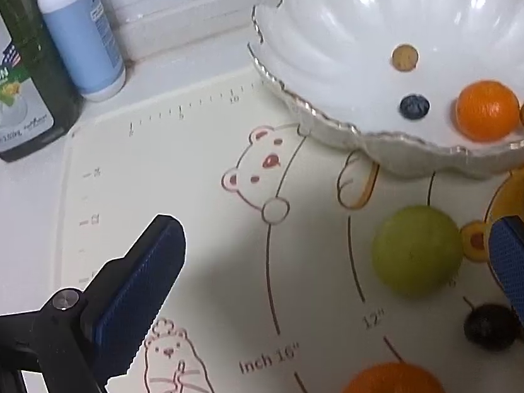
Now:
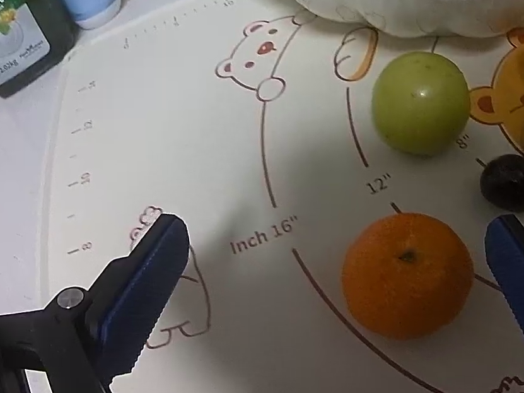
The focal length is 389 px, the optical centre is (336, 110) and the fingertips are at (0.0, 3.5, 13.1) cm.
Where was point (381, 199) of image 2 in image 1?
[375, 333]
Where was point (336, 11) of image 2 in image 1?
[342, 142]
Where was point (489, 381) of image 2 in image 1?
out of view
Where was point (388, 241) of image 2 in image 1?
[378, 392]
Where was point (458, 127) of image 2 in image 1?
[450, 271]
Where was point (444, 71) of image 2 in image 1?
[440, 226]
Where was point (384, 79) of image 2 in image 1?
[384, 230]
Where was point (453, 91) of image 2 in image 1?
[446, 244]
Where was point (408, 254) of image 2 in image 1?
out of view
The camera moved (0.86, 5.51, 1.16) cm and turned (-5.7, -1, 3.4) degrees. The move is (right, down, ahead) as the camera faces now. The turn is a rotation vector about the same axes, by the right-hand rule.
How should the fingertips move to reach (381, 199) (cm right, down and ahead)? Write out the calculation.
Same point in image 1: (375, 333)
Lens distortion: too large to triangulate
Depth by eye ≈ 17.7 cm
Right of the camera = (x - centre x) · depth / focal length = (381 - 336) · 17.7 / 389 = 2.0 cm
Down from the camera = (y - centre y) · depth / focal length = (199 - 110) · 17.7 / 389 = 4.0 cm
From the fingertips = (right, down, depth) - fingertips = (2.0, 4.0, 17.7) - (0.0, 3.5, 13.1) = (2.0, 0.5, 4.6) cm
Between the fingers? no
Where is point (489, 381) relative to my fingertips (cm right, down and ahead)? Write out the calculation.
Same point in image 1: out of view, so can't triangulate
Depth by eye ≈ 11.3 cm
Right of the camera ≈ 5.8 cm
Down from the camera ≈ 10.3 cm
From the fingertips = (right, down, depth) - fingertips = (5.8, 10.3, 11.3) - (0.0, 3.5, 13.1) = (5.8, 6.8, -1.8) cm
Between the fingers? no
